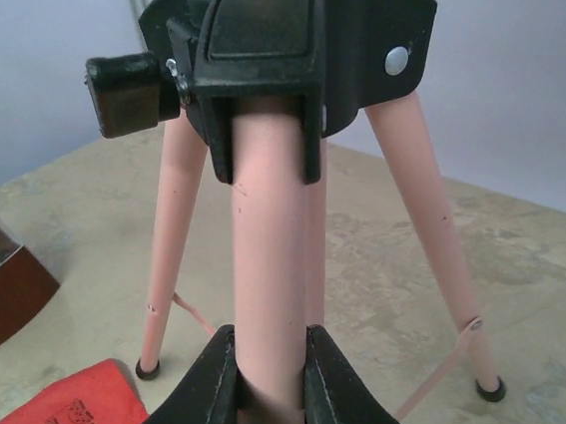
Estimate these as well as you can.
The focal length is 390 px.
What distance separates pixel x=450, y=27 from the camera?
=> Roughly 439 mm.
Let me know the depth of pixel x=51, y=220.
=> Roughly 512 mm.
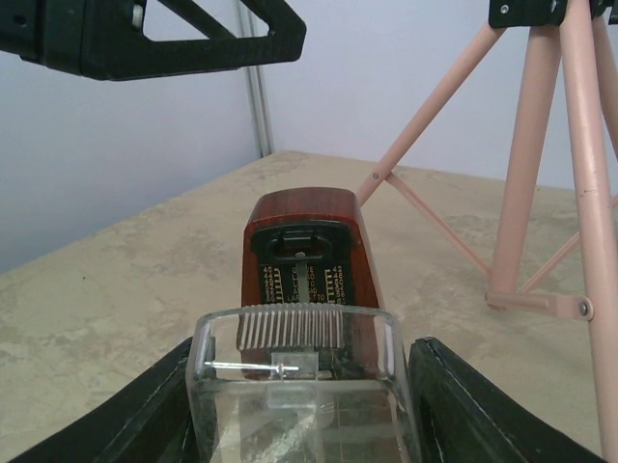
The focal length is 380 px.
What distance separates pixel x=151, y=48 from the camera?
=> Roughly 119 mm.
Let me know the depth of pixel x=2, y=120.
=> Roughly 507 mm.
